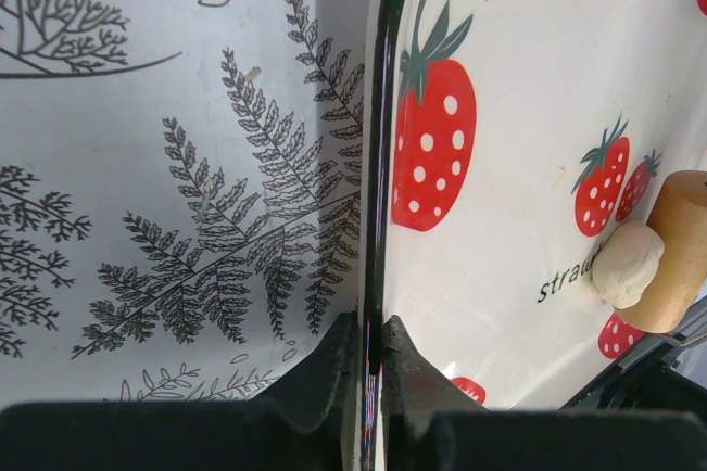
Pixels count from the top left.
How far from the camera would you say the roller at [703, 201] is? Reply in plain English. The depth of the roller at [703, 201] is 23.2 cm.
How far from the camera would you say the white strawberry-printed rectangular tray is? Reply in plain English. The depth of the white strawberry-printed rectangular tray is 17.4 cm.
How far from the camera would you say the dough is? Reply in plain English. The depth of the dough is 25.1 cm.
